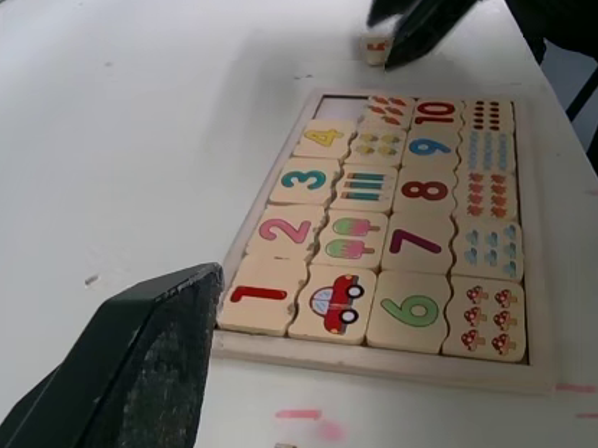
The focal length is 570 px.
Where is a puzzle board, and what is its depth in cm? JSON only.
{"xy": [385, 257], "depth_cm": 23.1}
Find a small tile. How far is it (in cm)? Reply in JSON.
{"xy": [264, 290], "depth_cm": 21.9}
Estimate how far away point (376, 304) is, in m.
0.21
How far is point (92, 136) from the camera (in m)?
0.32
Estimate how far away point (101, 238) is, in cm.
25.4
